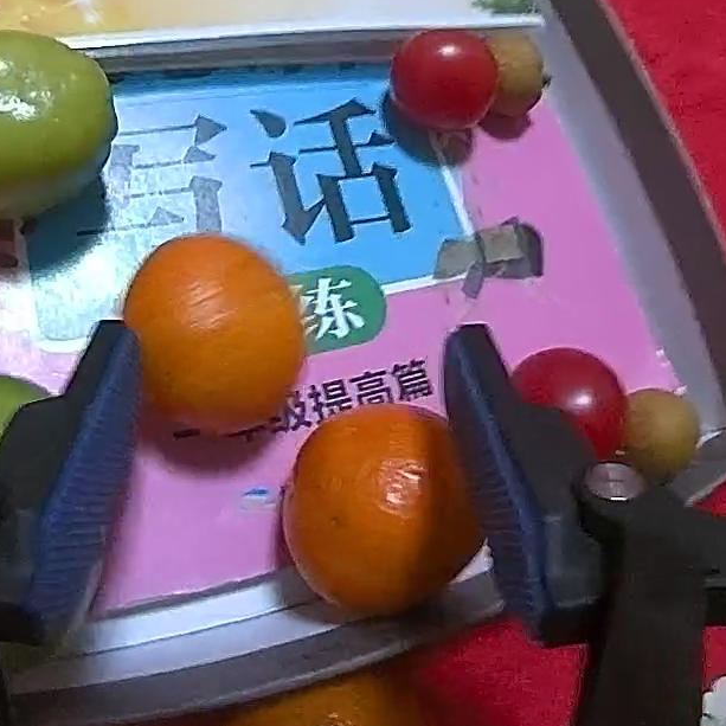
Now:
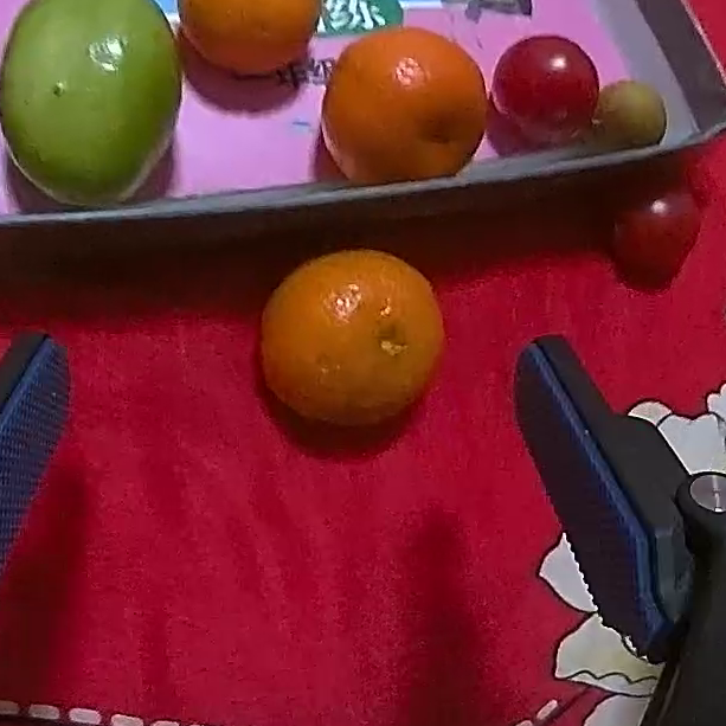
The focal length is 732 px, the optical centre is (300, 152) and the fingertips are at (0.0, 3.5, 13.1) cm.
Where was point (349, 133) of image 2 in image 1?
[326, 578]
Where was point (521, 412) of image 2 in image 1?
out of view
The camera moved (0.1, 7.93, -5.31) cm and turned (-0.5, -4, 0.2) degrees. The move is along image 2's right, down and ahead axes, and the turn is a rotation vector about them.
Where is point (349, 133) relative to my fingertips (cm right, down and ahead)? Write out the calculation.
Match in image 1: (326, 578)
Lens distortion: too large to triangulate
Depth by eye ≈ 16.9 cm
Right of the camera = (x - centre x) × depth / focal length = (349 - 300) × 16.9 / 732 = 1.1 cm
Down from the camera = (y - centre y) × depth / focal length = (133 - 152) × 16.9 / 732 = -0.4 cm
From the fingertips = (right, down, depth) - fingertips = (1.1, -0.4, 16.9) - (0.0, 3.5, 13.1) = (1.1, -3.9, 3.8) cm
Between the fingers? no
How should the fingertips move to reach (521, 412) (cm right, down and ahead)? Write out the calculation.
Match in image 1: out of view, so can't triangulate
Depth by eye ≈ 11.5 cm
Right of the camera ≈ 3.8 cm
Down from the camera ≈ 4.4 cm
From the fingertips = (right, down, depth) - fingertips = (3.8, 4.4, 11.5) - (0.0, 3.5, 13.1) = (3.8, 0.9, -1.6) cm
Between the fingers? maybe
